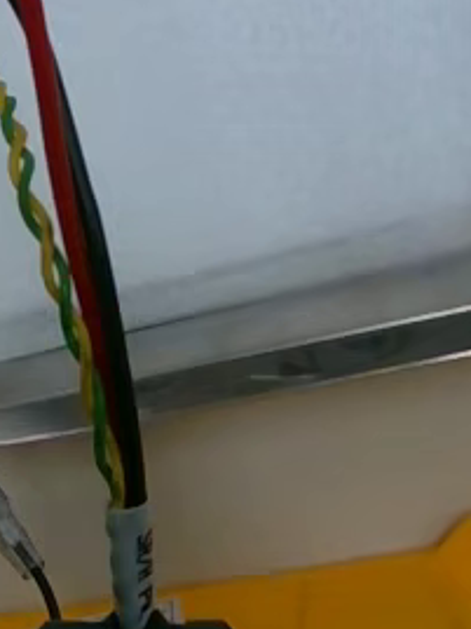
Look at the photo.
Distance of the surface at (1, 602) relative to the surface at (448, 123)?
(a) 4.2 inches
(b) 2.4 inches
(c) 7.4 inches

(c) 7.4 inches

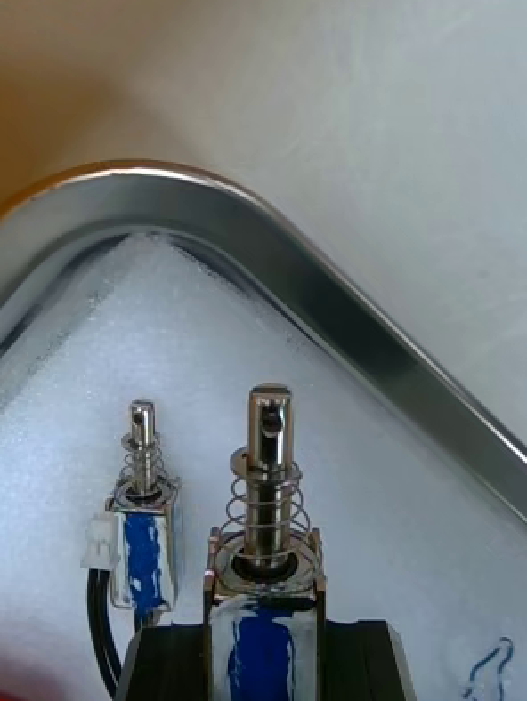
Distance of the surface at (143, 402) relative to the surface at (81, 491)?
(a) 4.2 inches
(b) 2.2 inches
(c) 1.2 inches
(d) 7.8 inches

(c) 1.2 inches

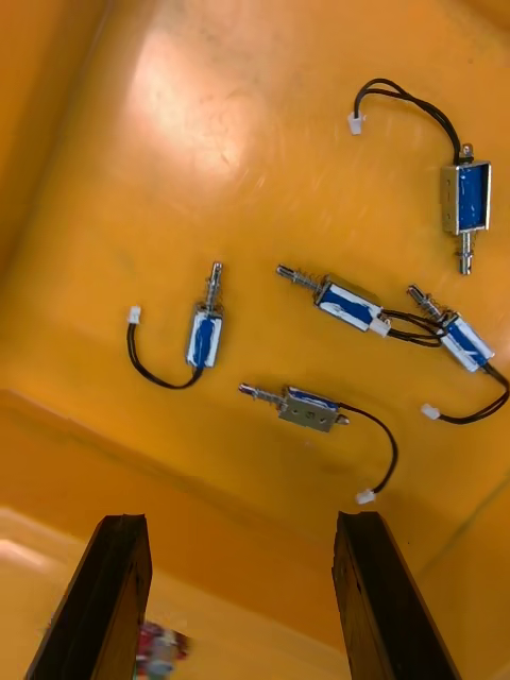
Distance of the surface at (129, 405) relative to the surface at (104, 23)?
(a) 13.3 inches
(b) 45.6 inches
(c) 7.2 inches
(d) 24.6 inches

(c) 7.2 inches

